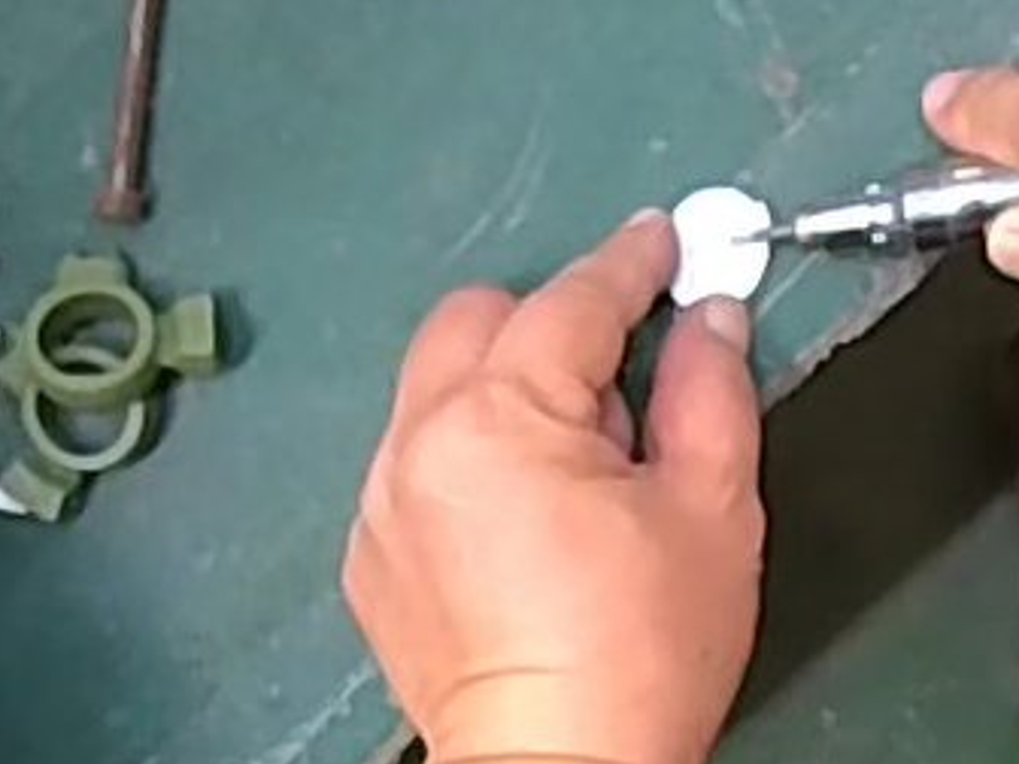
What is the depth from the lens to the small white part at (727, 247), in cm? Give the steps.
Edges: (721, 185), (721, 300)
Actual size across the view ~ 2.3 cm
Apparent size = 300 - 185 = 115 px
Focal length ~ 1930 px
Depth = focal length * actual size / apparent size = 1930 * 2.3 / 115 = 38.6 cm
